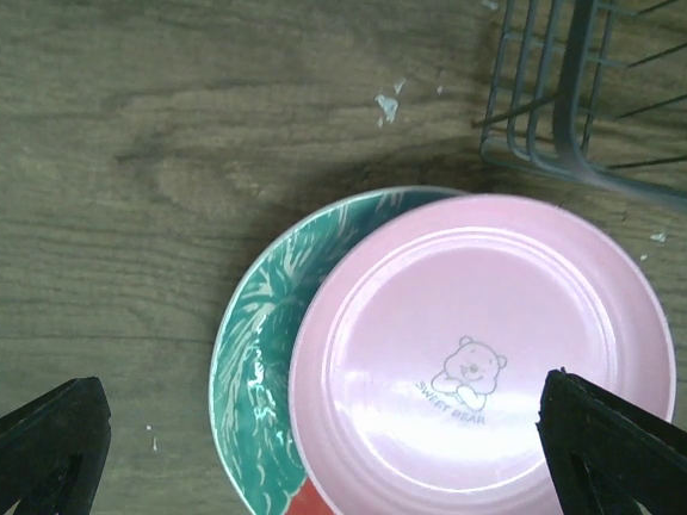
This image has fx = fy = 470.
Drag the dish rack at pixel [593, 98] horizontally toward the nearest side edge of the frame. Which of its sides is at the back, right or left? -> left
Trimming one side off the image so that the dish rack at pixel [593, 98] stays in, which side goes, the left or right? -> left
